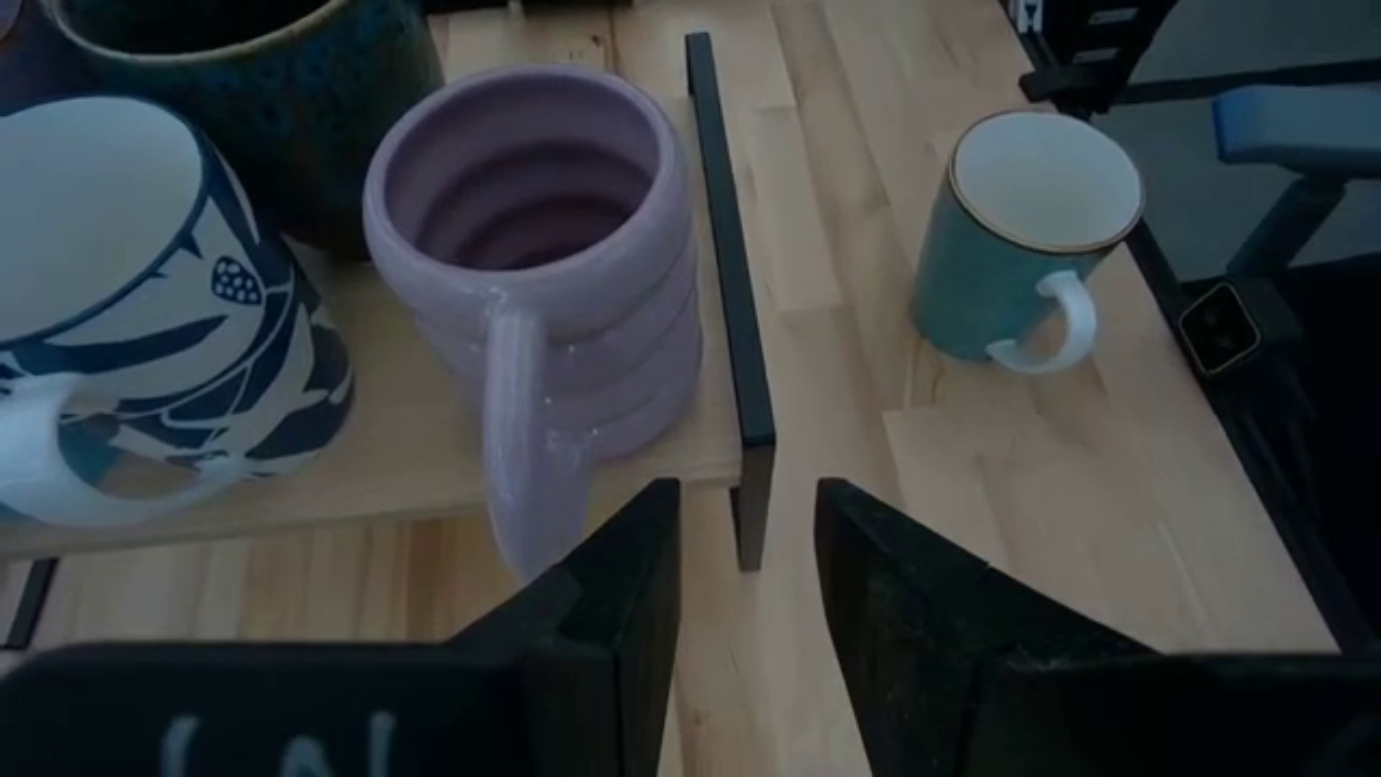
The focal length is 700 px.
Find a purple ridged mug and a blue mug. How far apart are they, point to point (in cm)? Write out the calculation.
Purple ridged mug: pixel (529, 234), depth: about 23.5 cm
Blue mug: pixel (1043, 195), depth: about 34.7 cm
Gap in the image plane: about 23.4 cm
Depth gap = 34.7 - 23.5 = 11.2 cm
Straight-line distance = sqrt(gap in the image plane^2 + depth gap^2) = sqrt(23.4^2 + 11.2^2) = 25.9 cm
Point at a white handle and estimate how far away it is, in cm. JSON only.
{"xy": [1062, 283], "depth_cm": 34.0}
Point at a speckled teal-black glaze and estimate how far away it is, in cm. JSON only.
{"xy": [294, 76], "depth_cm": 20.8}
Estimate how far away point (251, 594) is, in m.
0.37
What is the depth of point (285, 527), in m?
0.24
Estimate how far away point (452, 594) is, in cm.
37.4
